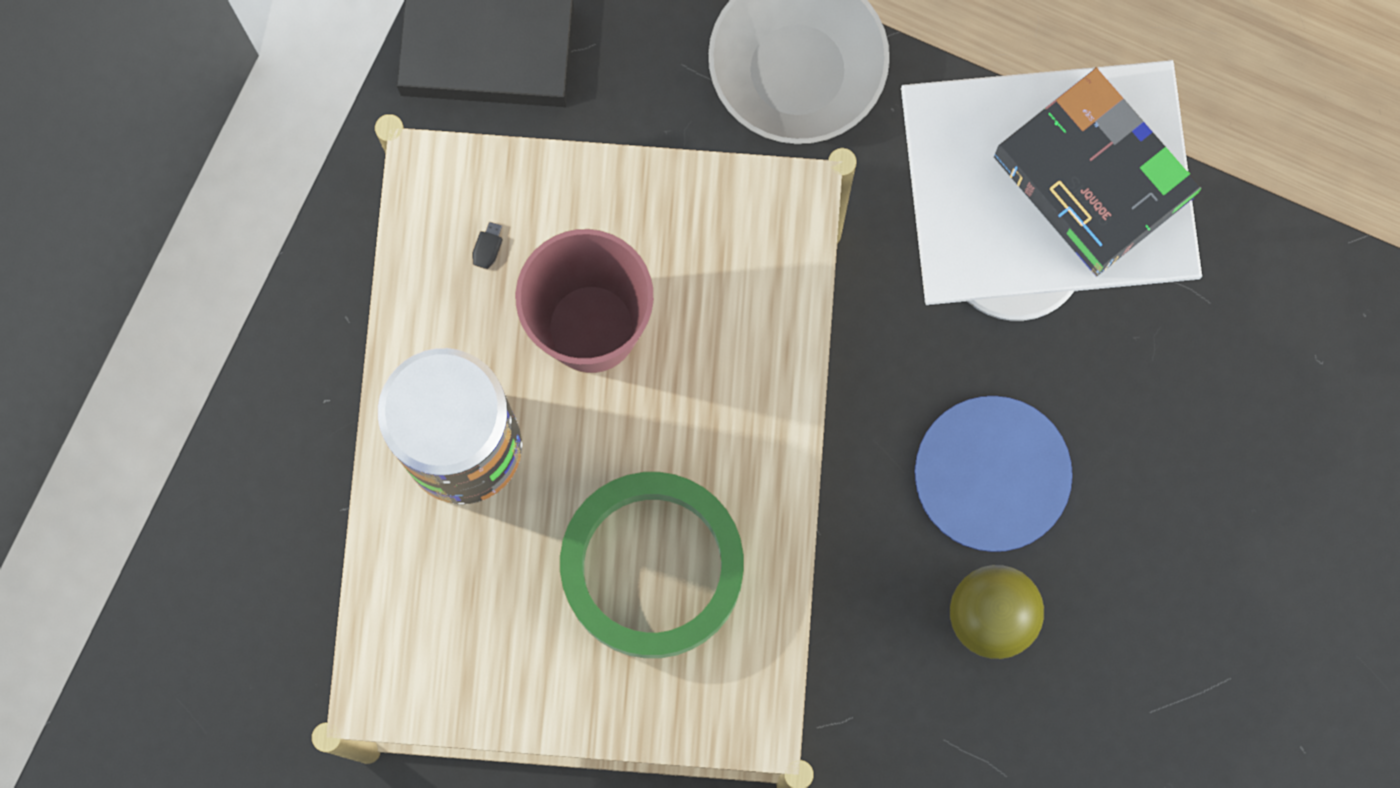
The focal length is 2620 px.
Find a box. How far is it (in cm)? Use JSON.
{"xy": [1096, 171], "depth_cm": 145.7}
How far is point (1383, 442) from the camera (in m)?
1.639
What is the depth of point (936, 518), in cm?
162.7
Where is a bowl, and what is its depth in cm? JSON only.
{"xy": [799, 65], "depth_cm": 167.9}
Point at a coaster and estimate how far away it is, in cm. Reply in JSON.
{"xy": [993, 474], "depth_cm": 163.2}
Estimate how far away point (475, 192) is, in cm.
148.7
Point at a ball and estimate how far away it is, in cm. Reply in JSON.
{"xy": [996, 612], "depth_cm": 156.4}
